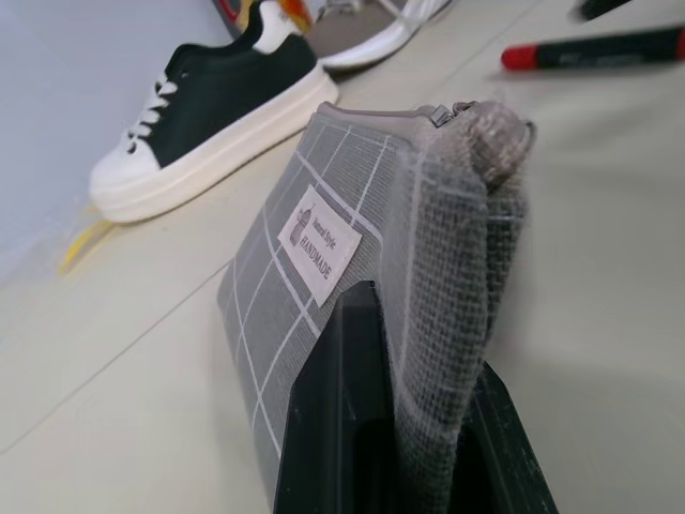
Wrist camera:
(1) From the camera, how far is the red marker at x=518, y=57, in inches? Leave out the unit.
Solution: 12.3
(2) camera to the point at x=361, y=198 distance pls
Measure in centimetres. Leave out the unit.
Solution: 12.0
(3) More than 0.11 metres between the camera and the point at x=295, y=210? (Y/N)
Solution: Y
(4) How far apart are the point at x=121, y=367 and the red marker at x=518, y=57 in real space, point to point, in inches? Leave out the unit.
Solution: 13.5
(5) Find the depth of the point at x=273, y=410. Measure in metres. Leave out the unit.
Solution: 0.123
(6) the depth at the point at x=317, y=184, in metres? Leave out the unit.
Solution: 0.149
